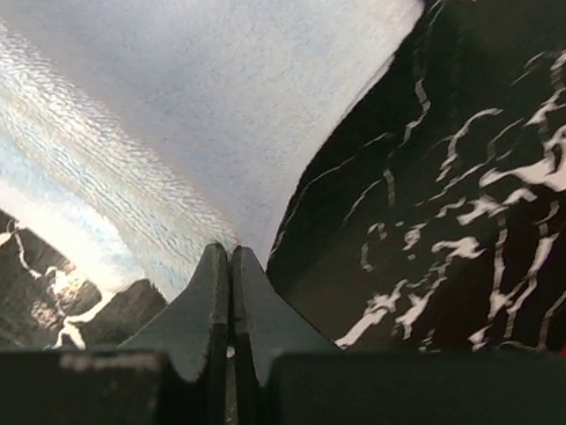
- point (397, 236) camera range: 10 in
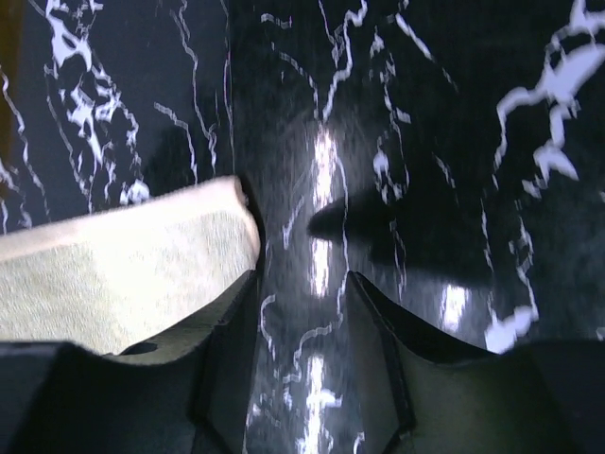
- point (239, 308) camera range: 4 in
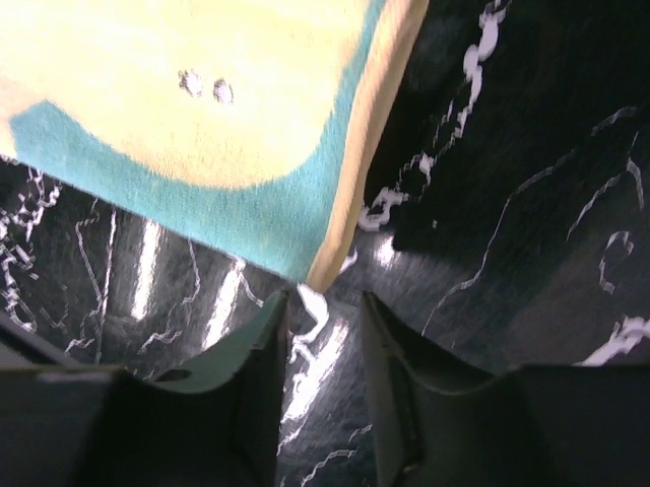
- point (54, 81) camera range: 7 in
